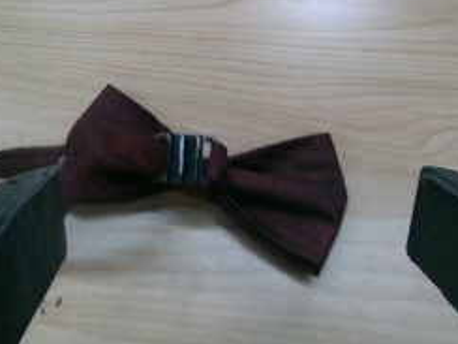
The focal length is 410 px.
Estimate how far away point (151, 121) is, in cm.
19.2
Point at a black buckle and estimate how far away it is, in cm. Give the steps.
Position in the image: (183, 173)
Opposite edges: (183, 185), (187, 135)
Size in the image = √((187 − 183)² + (185 − 135)²) = 50 px
Physical size ≈ 2.0 cm
Distance = focal length × physical size / size in the image = 410 × 2.0 / 50 = 16.4 cm
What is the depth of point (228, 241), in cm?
17.1
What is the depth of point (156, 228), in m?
0.176
